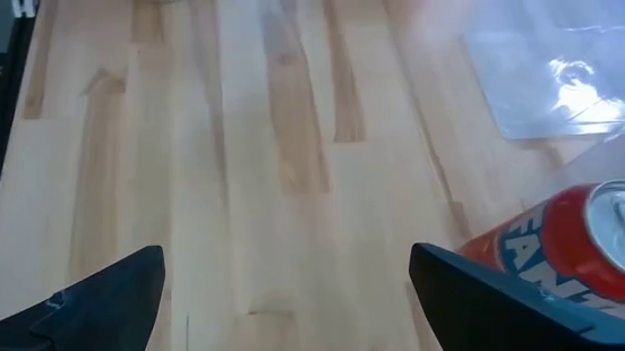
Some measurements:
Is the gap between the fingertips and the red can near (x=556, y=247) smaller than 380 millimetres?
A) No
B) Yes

B)

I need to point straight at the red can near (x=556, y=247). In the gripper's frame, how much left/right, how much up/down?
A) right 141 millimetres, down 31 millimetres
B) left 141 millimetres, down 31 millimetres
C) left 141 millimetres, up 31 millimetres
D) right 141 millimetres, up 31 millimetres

A)

